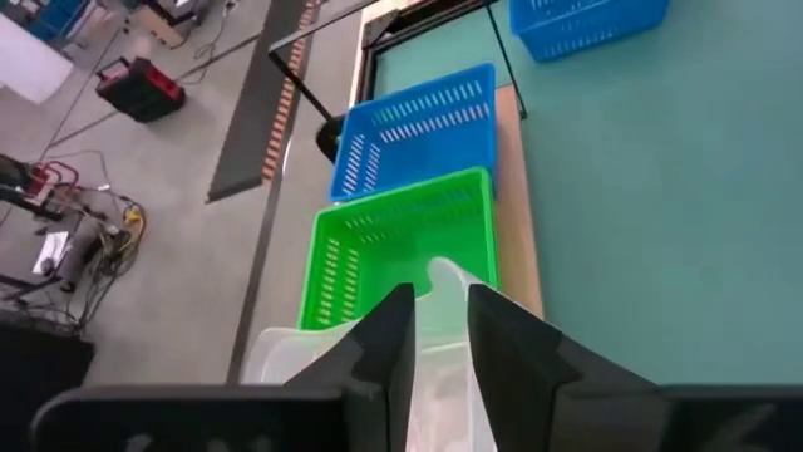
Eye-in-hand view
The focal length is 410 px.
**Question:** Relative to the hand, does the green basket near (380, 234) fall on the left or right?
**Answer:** left

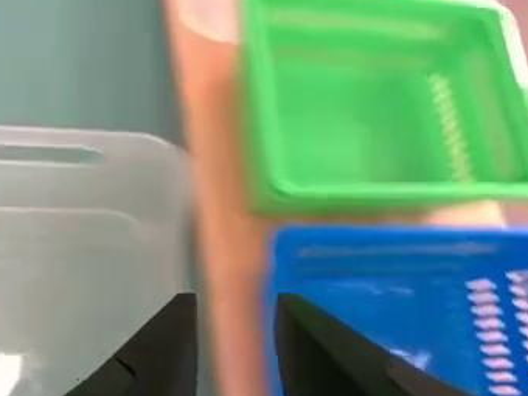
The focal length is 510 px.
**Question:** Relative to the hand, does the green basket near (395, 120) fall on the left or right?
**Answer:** right

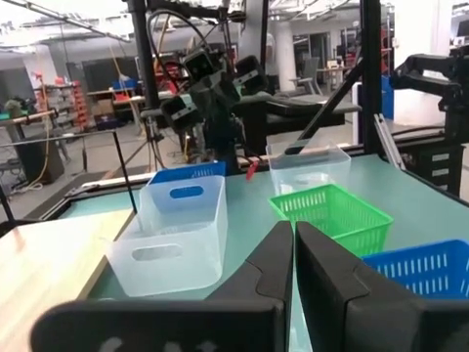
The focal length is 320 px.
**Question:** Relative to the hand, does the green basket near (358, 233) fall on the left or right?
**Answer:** right

